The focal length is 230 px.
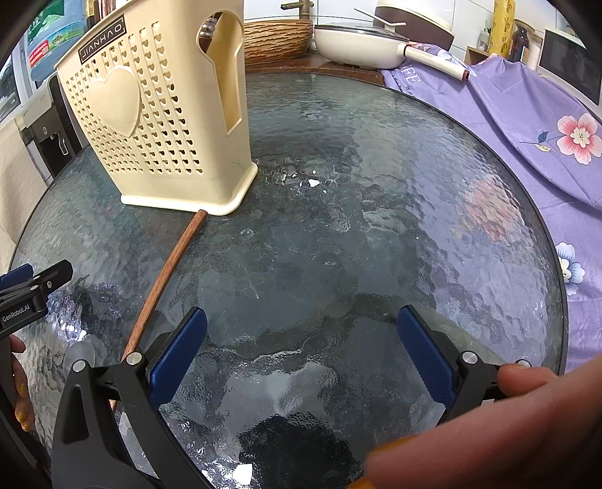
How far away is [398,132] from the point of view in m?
0.24

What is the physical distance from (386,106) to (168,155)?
1.075ft

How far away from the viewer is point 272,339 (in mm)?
110

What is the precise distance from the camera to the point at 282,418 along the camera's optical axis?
85 mm

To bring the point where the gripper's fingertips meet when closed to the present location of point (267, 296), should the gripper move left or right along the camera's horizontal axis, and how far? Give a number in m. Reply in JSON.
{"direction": "left", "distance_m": 0.019}

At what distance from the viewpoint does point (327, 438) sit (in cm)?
7.9

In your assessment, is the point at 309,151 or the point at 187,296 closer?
the point at 187,296

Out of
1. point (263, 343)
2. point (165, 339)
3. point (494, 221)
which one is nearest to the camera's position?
point (165, 339)

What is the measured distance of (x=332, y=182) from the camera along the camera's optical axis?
7.15 inches

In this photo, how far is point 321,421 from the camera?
0.276ft

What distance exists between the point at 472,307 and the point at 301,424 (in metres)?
0.12

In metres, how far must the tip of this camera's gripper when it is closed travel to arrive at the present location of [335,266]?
0.03

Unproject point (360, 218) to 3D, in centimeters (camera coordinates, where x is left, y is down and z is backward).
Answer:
(-4.2, -1.7, -15.8)

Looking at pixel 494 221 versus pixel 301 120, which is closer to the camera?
pixel 494 221

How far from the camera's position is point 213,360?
102mm

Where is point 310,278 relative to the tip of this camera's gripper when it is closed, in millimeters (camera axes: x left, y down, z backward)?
(-5, -16, -1)

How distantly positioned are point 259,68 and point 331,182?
53.2cm

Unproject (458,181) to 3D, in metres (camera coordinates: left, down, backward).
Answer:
(-0.160, -0.062, -0.190)

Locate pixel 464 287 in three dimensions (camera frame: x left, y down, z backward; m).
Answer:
(-0.108, 0.029, -0.124)

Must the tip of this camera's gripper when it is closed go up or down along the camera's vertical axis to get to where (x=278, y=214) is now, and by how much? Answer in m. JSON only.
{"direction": "up", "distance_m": 0.057}

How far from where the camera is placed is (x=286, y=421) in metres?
0.08

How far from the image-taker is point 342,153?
0.21 m

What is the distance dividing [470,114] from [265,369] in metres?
0.65

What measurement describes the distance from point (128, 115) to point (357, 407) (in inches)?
8.02

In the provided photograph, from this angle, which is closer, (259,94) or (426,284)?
(426,284)

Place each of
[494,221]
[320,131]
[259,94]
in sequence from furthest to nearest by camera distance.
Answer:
[259,94], [320,131], [494,221]

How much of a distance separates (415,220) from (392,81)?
536 mm
